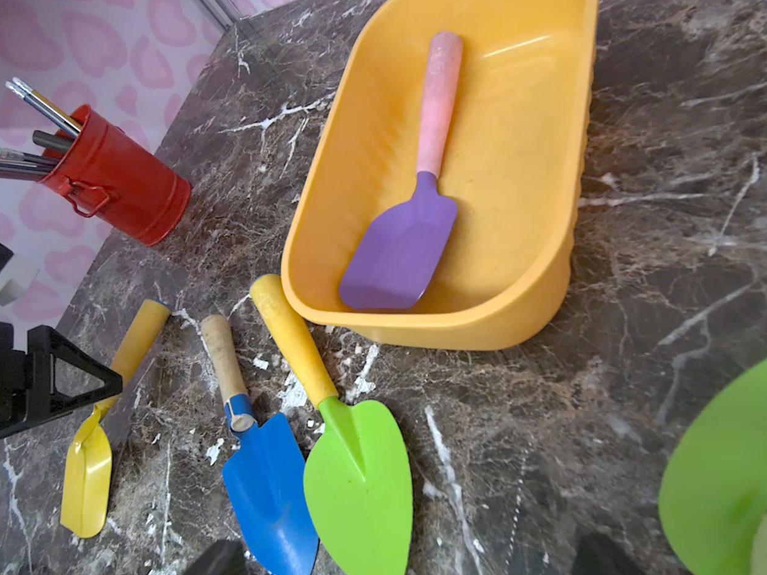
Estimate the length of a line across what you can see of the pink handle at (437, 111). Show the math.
Real size ≈ 9.5 cm
Edges: (429, 172), (448, 32)
Size in the image = √((448 − 429)² + (172 − 32)²) = 141 px
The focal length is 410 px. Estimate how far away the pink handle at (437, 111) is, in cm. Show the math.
Depth = focal length × real size ÷ size in the image = 410 × 9.5 ÷ 141 = 27.6 cm
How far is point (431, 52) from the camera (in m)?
0.29
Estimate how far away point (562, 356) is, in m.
0.21
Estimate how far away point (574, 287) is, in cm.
22.2
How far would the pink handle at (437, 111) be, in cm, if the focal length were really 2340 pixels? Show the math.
Depth = focal length × real size ÷ size in the image = 2340 × 9.5 ÷ 141 = 157.7 cm
